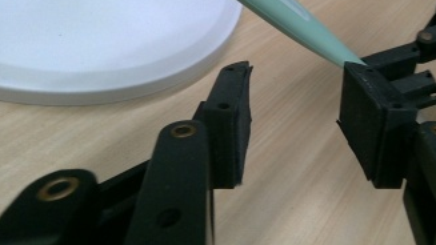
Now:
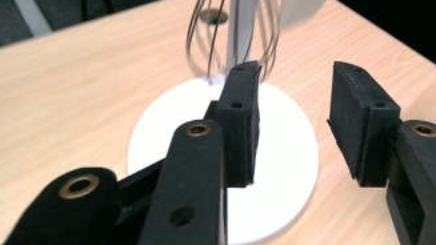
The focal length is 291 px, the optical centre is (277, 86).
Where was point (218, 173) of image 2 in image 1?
on the gripper
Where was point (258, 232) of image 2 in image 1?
[119, 80]
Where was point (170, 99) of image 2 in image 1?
out of view
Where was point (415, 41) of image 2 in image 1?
out of view
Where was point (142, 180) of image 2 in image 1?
on the gripper
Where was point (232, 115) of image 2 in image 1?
on the gripper
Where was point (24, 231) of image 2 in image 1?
on the gripper
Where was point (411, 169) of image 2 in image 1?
on the gripper
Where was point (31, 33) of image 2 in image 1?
out of view
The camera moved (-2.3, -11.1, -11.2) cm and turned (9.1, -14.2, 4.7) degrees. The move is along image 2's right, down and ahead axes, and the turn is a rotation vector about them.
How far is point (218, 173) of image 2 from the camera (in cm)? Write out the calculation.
Same point in image 1: it moves with the camera, so can't triangulate
Estimated depth ≈ 5.9 cm
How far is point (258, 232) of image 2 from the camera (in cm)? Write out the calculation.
Same point in image 1: (119, 80)
Lens distortion: small
With the camera's turn undone = (119, 80) rotated by (-9.1, 14.2, -4.7) degrees = (203, 134)
Parallax in y = 134 - 232 = -98 px
Pixels from centre = 134 - 86 = 48 px
Depth = (focal length · move down - pixels from centre · move ahead) / parallax = (291 · (-11.1) - 48 · (-11.2)) / (-98) = (-3230.1 - (-537.6)) / (-98) = -2692.5 / (-98) = 27.5 cm
